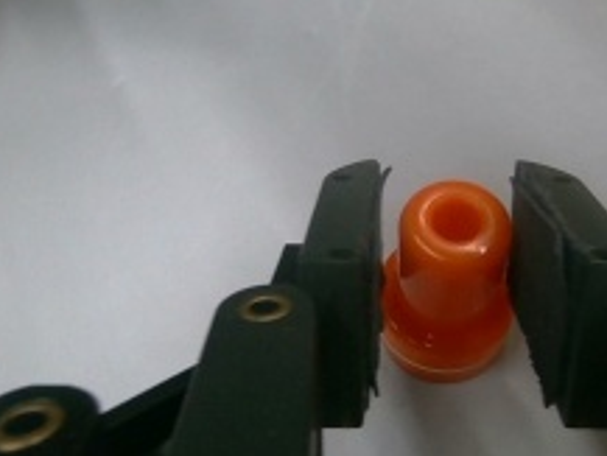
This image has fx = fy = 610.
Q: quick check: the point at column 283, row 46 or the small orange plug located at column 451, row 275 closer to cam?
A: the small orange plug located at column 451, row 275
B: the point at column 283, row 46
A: A: the small orange plug located at column 451, row 275
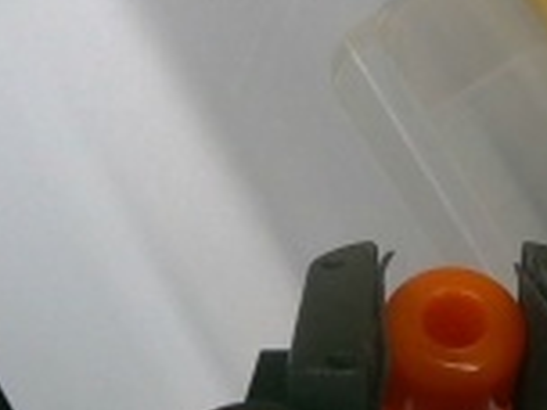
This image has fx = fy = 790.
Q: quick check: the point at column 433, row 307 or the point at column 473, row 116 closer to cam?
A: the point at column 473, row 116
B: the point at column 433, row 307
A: B: the point at column 433, row 307
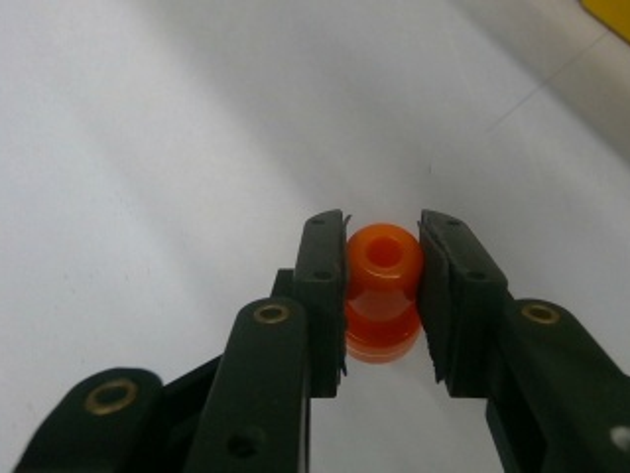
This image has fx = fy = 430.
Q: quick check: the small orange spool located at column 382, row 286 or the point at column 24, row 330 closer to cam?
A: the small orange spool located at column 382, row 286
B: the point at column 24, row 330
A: A: the small orange spool located at column 382, row 286
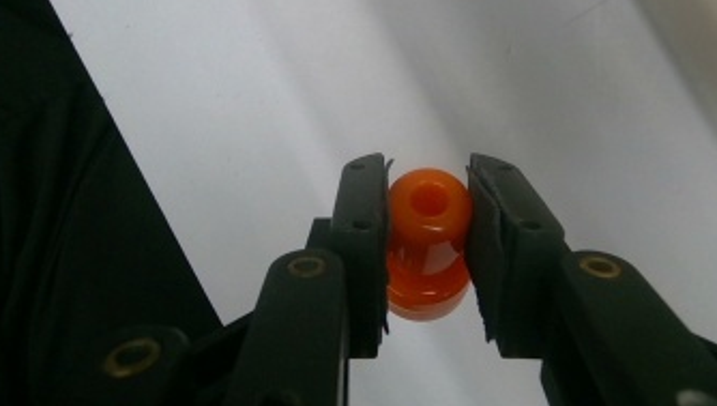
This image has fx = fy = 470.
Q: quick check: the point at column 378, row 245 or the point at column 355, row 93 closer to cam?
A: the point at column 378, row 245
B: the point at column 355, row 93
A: A: the point at column 378, row 245
